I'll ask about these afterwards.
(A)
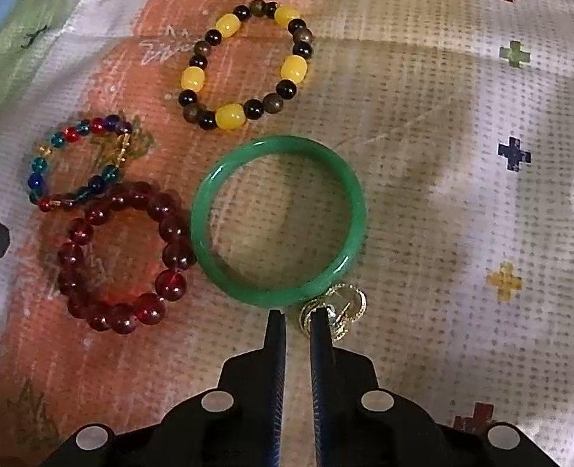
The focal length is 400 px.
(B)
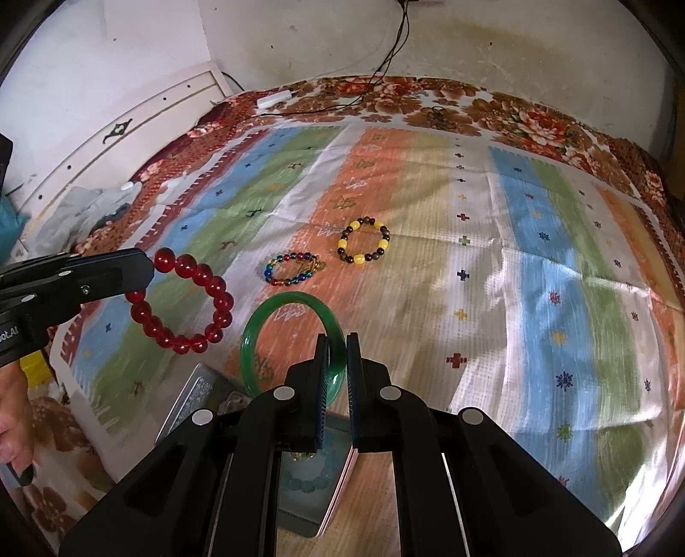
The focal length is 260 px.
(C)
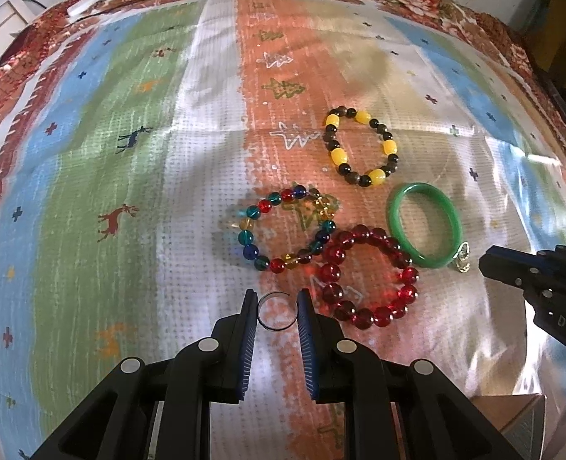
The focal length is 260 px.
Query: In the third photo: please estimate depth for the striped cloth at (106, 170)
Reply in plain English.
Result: Looks like 16.9 cm.
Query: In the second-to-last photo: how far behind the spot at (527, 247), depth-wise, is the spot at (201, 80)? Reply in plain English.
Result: Close to 50.6 cm.
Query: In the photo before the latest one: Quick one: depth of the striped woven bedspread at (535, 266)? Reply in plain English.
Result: The camera is 28.2 cm from the striped woven bedspread at (535, 266).
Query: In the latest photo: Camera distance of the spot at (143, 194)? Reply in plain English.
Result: Close to 16.4 cm.
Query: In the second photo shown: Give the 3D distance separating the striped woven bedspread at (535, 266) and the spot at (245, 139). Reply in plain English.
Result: About 77.5 cm, straight-line.
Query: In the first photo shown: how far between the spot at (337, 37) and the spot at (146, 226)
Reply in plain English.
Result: roughly 13.2 cm
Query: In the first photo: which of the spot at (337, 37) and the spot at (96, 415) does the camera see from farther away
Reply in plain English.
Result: The spot at (337, 37).
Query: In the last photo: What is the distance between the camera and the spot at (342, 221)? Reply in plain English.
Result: 17.6 cm, roughly.
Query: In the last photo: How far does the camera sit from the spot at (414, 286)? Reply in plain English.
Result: The camera is 15.4 cm from the spot at (414, 286).
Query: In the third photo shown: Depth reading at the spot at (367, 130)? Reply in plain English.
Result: 21.5 cm, roughly.
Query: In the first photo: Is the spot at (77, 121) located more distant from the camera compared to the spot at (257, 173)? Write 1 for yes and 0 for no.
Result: 1
